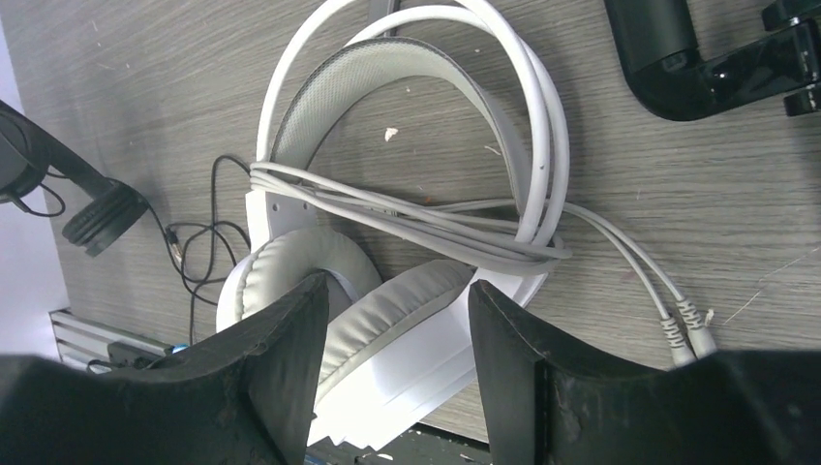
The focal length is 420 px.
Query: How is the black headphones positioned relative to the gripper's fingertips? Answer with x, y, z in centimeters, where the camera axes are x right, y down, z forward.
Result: [-26.0, -7.8, 14.2]
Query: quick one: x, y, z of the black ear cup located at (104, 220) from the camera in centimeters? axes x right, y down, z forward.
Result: [-25.0, -1.4, 34.4]
